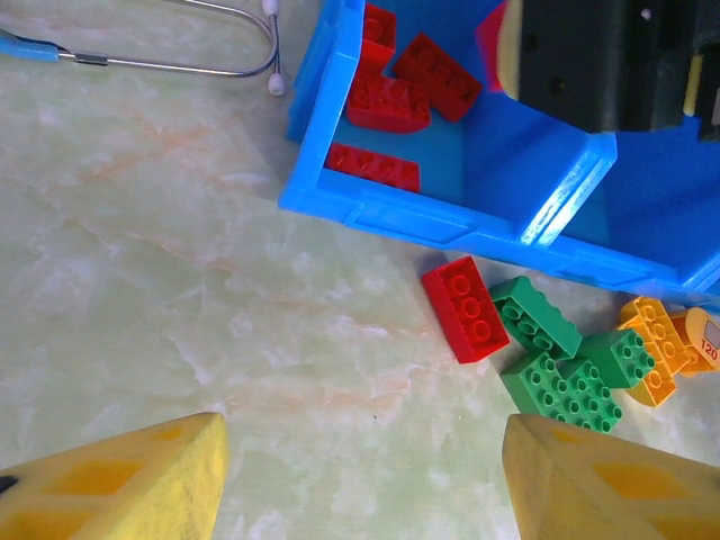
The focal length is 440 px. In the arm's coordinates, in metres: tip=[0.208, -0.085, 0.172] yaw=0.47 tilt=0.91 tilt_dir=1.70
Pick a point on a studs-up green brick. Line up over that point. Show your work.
Studs-up green brick: at (533, 321)
Spot straight below the gripper: (244, 414)
Gap right in the picture ≈ 0.184 m
Gap up in the picture ≈ 0.065 m
Picture right, in the arm's axes = (cos(yaw), sin(yaw)) = (cos(0.47), sin(0.47)) = (0.892, 0.453)
Picture up, in the arm's axes = (-sin(yaw), cos(yaw)) = (-0.453, 0.892)
Move = gap right × picture right + gap up × picture up = 0.184 × (0.892, 0.453) + 0.065 × (-0.453, 0.892) = (0.135, 0.141) m
Goal = tip + move = (0.208, -0.085) + (0.135, 0.141) = (0.343, 0.056) m
Length of the move = √(0.135² + 0.141²) = 0.195 m
Already lined up (within 0.02 m)? 0.195 ≥ 0.02, so no
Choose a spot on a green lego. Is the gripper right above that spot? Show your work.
Green lego: at (601, 413)
Spot straight below the gripper: (244, 414)
Gap right in the picture ≈ 0.242 m
Gap up in the picture ≈ 0.006 m
Picture right, in the arm's axes = (cos(yaw), sin(yaw)) = (cos(0.47), sin(0.47)) = (0.892, 0.453)
Picture up, in the arm's axes = (-sin(yaw), cos(yaw)) = (-0.453, 0.892)
Move = gap right × picture right + gap up × picture up = 0.242 × (0.892, 0.453) + 0.006 × (-0.453, 0.892) = (0.213, 0.115) m
Goal = tip + move = (0.208, -0.085) + (0.213, 0.115) = (0.421, 0.030) m
Length of the move = √(0.213² + 0.115²) = 0.242 m
Lined up (within 0.02 m)? 0.242 ≥ 0.02, so no
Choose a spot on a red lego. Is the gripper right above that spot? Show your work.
Red lego: at (461, 300)
Spot straight below the gripper: (244, 414)
Gap right in the picture ≈ 0.128 m
Gap up in the picture ≈ 0.073 m
Picture right, in the arm's axes = (cos(yaw), sin(yaw)) = (cos(0.47), sin(0.47)) = (0.892, 0.453)
Picture up, in the arm's axes = (-sin(yaw), cos(yaw)) = (-0.453, 0.892)
Move = gap right × picture right + gap up × picture up = 0.128 × (0.892, 0.453) + 0.073 × (-0.453, 0.892) = (0.081, 0.123) m
Goal = tip + move = (0.208, -0.085) + (0.081, 0.123) = (0.289, 0.038) m
Length of the move = √(0.081² + 0.123²) = 0.147 m
Lined up (within 0.02 m)? 0.147 ≥ 0.02, so no
